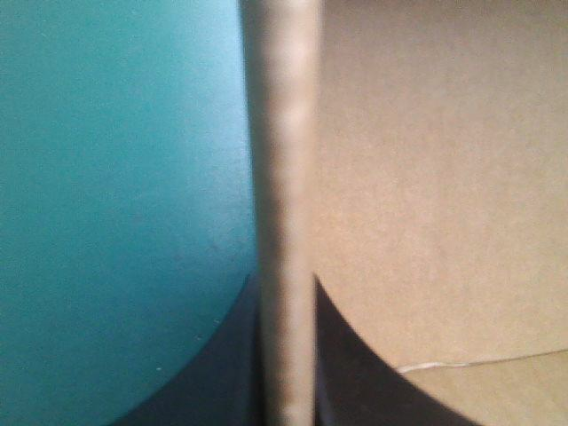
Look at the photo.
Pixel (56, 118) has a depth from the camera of two hundred sixty millimetres.
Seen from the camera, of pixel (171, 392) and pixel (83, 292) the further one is pixel (83, 292).
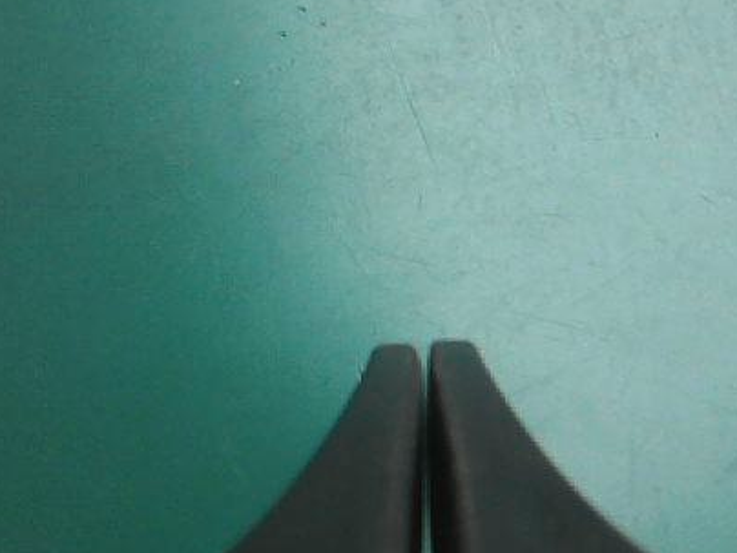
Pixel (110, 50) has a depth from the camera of three hundred fifty millimetres.
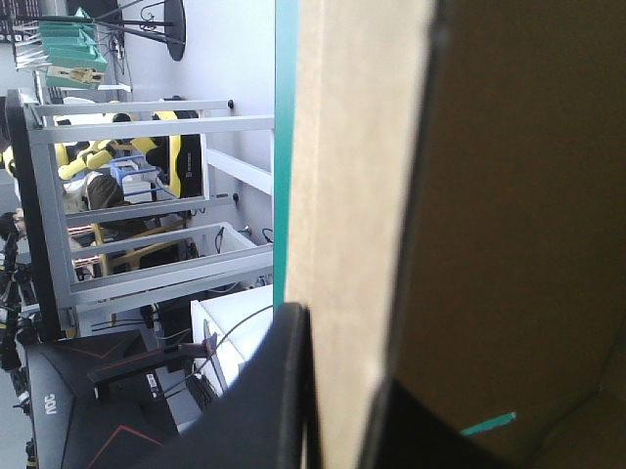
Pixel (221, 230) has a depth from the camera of two thousand five hundred fifty-eight millimetres.
